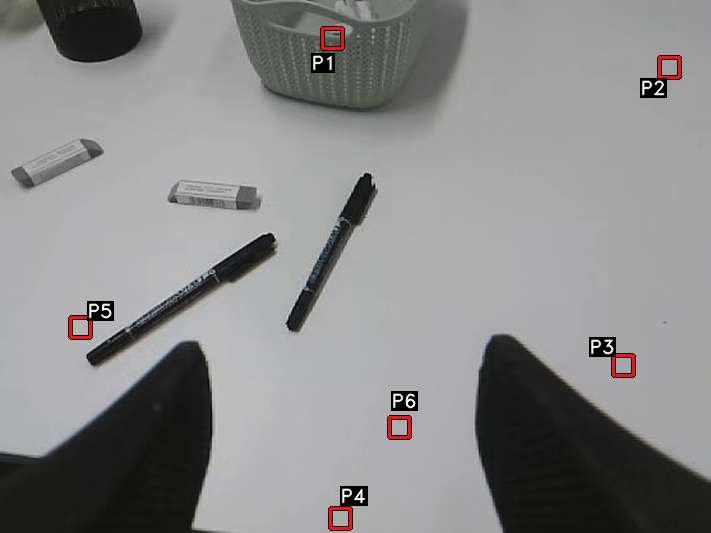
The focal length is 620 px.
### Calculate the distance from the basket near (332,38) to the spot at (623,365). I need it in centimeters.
29.3

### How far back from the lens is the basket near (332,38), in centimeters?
45.0

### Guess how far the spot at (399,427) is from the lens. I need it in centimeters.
35.3

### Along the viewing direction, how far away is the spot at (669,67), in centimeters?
54.3

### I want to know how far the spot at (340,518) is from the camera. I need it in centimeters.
32.5

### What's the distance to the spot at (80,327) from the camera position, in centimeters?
39.3

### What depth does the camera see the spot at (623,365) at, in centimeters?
37.5

